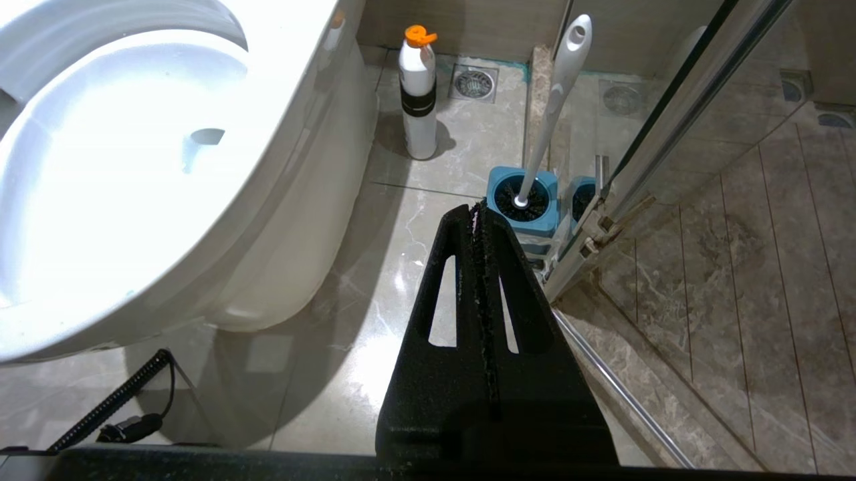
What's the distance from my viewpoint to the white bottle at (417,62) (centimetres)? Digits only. 62.8
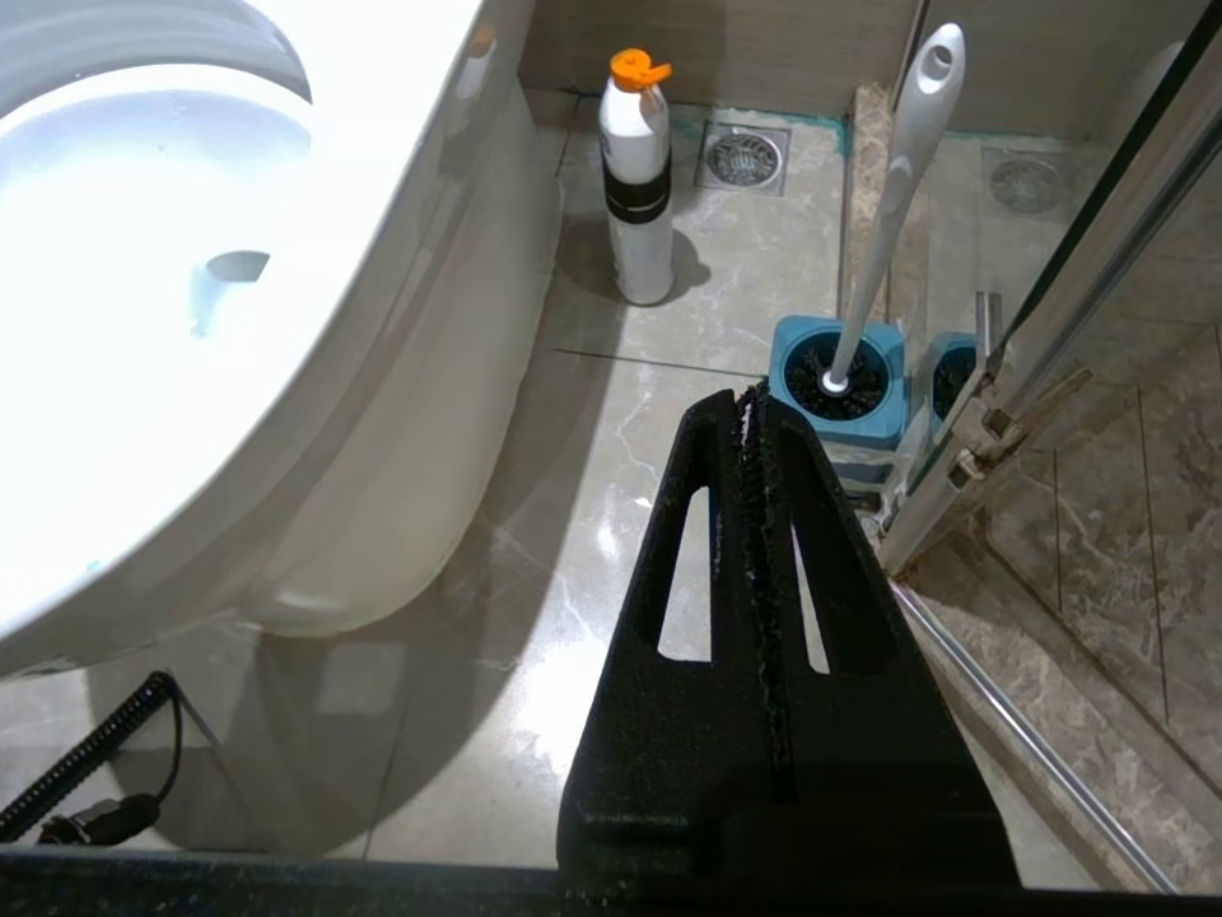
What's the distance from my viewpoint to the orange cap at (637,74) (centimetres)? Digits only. 59.8
